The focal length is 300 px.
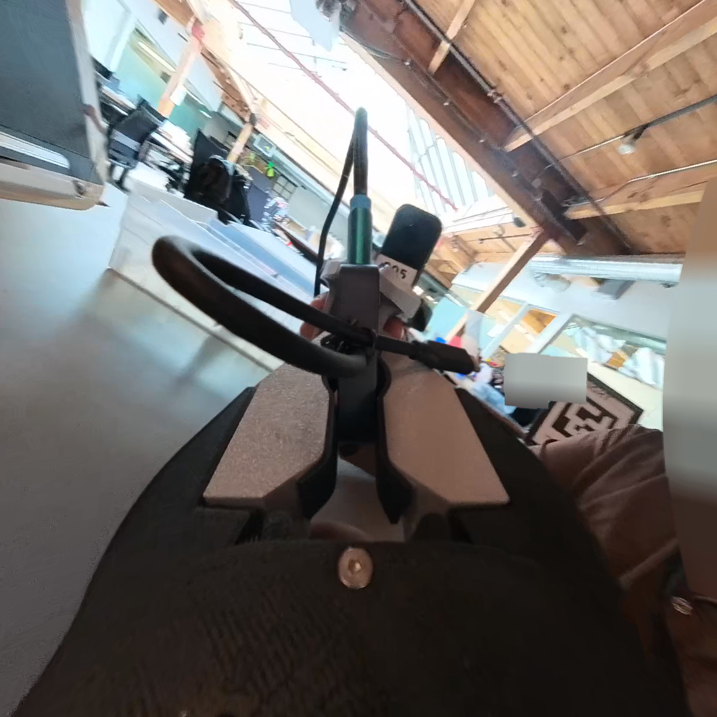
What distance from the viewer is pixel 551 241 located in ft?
13.858

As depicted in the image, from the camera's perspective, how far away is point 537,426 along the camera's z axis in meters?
0.932

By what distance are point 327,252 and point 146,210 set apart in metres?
4.592

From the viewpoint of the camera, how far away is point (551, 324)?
15.466 feet

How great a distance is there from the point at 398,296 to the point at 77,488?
0.189 meters

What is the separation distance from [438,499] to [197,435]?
6.2 cm

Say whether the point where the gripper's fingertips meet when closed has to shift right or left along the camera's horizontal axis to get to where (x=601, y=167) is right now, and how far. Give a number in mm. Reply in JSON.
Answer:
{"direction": "right", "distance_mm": 2696}

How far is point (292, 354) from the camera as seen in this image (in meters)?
0.061

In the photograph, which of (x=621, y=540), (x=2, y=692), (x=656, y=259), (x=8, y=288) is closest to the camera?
(x=2, y=692)

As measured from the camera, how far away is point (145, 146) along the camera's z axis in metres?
3.164

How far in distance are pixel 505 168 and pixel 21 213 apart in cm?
474.7

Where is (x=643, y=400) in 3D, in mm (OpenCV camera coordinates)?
(3611, 532, 3810)

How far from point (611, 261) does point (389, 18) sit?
143.12 inches

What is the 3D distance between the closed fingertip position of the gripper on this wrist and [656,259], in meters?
4.571

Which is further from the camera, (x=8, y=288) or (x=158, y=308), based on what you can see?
(x=158, y=308)

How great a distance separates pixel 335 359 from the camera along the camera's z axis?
0.238ft

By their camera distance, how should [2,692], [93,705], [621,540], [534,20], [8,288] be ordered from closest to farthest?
1. [93,705]
2. [2,692]
3. [8,288]
4. [621,540]
5. [534,20]

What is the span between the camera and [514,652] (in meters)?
0.041

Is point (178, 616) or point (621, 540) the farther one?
point (621, 540)

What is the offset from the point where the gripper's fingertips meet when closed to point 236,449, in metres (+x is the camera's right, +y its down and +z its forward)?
(-0.030, 0.038, -0.078)

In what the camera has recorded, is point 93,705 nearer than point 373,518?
Yes

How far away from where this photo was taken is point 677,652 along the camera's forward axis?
259 millimetres

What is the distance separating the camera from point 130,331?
0.912 ft

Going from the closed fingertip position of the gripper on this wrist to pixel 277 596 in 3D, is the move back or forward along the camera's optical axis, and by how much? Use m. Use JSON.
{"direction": "back", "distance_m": 0.105}

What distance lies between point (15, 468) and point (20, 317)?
0.134 meters

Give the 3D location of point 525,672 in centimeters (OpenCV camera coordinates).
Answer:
(2.2, 4.2, 4.0)

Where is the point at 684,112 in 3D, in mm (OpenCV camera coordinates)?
(2531, -1908, 2334)
